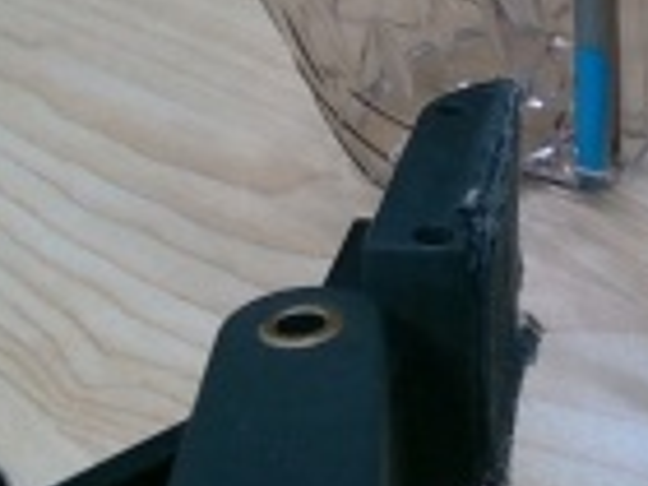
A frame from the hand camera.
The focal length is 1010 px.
Input: quick q: the surface at <289, 391> farther from cam than the surface at <289, 252>? Reply YES or NO.
Output: NO
Input: The surface at <617, 377> is how far from the surface at <233, 178>?
Output: 4.8 inches
Input: Report the point-to-point distance between the surface at <205, 6> and the surface at <11, 289>.
Output: 4.4 inches
Input: What's the distance to the surface at <534, 164> from the camera position?
Output: 9.3 inches
